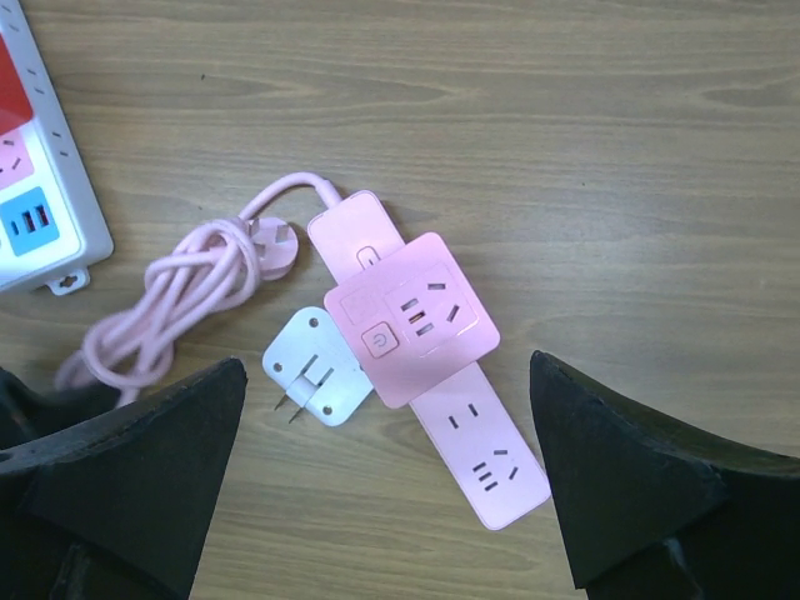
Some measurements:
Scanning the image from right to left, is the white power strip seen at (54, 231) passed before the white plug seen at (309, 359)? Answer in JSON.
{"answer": "no"}
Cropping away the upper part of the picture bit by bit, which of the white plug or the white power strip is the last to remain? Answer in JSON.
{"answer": "the white plug"}
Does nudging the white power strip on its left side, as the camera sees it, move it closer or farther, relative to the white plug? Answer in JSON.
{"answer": "closer"}
